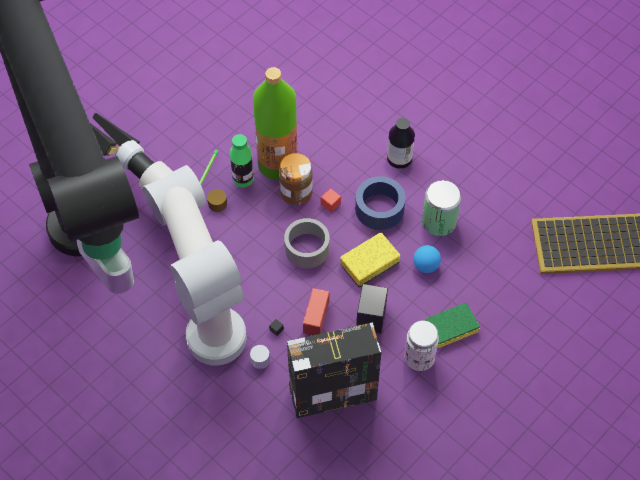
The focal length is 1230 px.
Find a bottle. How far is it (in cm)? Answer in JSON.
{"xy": [400, 144], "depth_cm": 260.5}
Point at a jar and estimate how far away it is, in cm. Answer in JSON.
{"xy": [295, 179], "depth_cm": 254.8}
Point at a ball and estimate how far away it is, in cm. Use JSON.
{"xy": [427, 259], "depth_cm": 250.1}
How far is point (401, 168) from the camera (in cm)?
268.1
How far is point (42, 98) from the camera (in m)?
1.894
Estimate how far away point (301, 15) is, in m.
2.910
